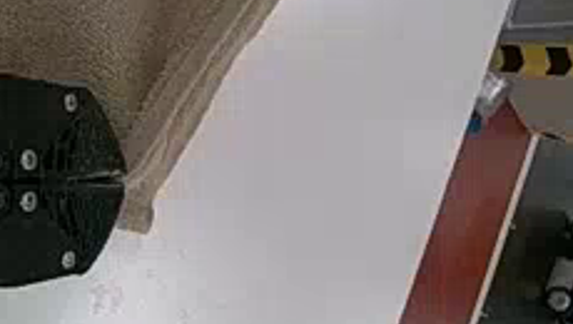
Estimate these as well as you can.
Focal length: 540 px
### Camera distance of the spot at pixel x=394, y=183? I need it in cm. No need to be exact.
Depth: 45 cm.

### Camera distance of the spot at pixel x=280, y=175? I need it in cm. No need to be exact.
Depth: 35 cm.

### Camera distance of the spot at pixel x=285, y=108? I need it in cm. No need to be exact.
Depth: 34 cm.

